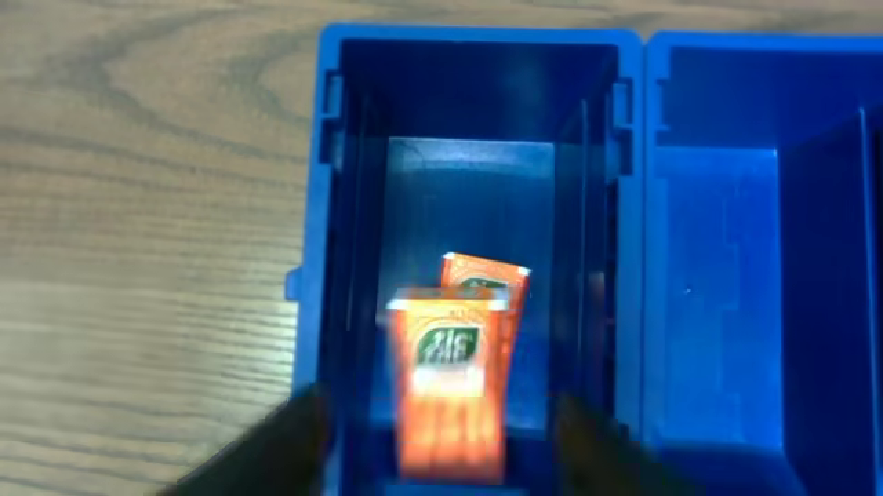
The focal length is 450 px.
**Estimate depth: the blue plastic three-compartment tray at (577, 153). (Unit: centimeters)**
The camera is 17.0 centimetres from the blue plastic three-compartment tray at (577, 153).

**alignment move for the blue plastic three-compartment tray at (577, 153)? (Unit: centimeters)**
Correction is 4.9 centimetres right and 3.1 centimetres up.

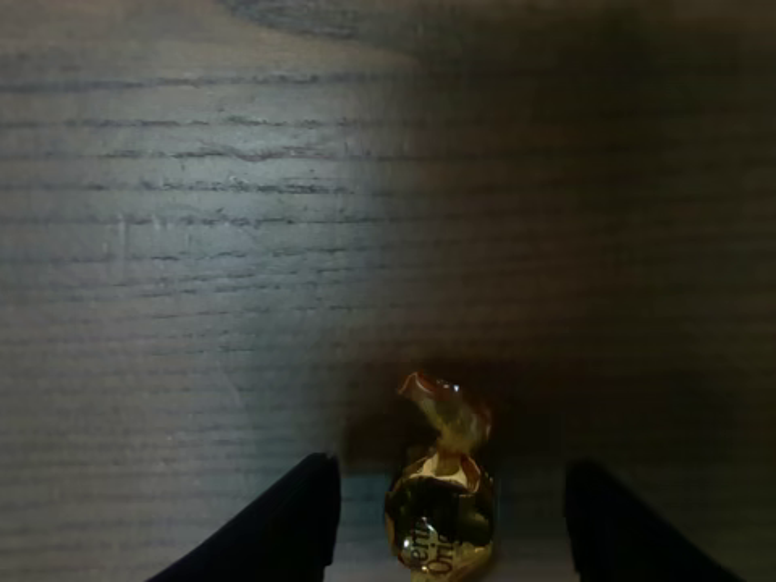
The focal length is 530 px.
**Estimate depth: the gold-wrapped candy at (438, 508). (Unit: centimeters)**
The camera is 8.9 centimetres from the gold-wrapped candy at (438, 508).

